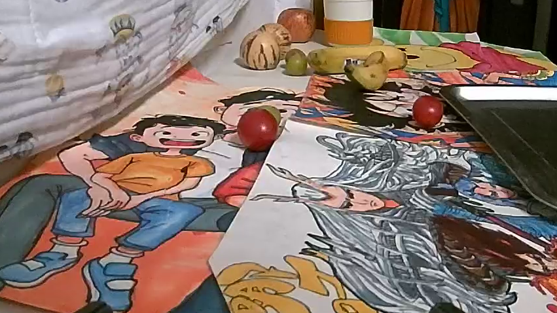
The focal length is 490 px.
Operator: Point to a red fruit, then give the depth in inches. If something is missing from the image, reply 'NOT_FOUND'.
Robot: (257, 128), 14 inches
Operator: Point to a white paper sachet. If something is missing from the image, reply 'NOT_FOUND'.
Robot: NOT_FOUND
